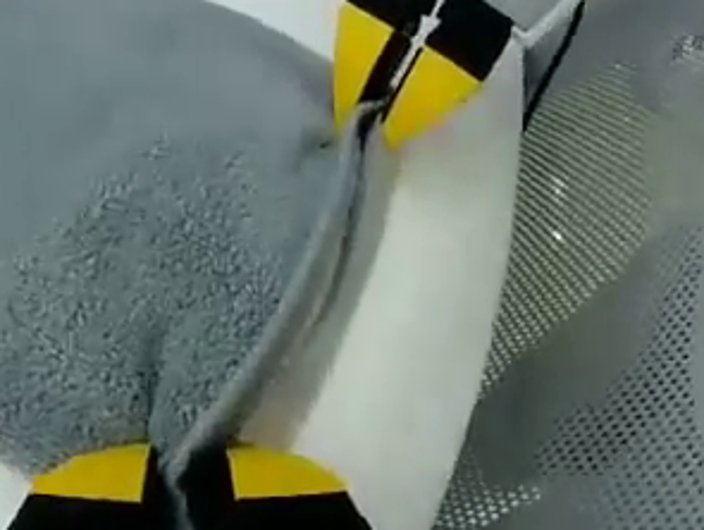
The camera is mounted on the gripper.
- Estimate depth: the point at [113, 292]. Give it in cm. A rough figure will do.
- 13 cm
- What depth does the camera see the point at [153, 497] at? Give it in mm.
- 94 mm
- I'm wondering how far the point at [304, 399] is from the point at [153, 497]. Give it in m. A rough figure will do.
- 0.06 m
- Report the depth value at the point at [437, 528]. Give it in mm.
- 147 mm
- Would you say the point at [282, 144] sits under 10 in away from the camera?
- yes
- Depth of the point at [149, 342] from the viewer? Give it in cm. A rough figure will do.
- 13 cm
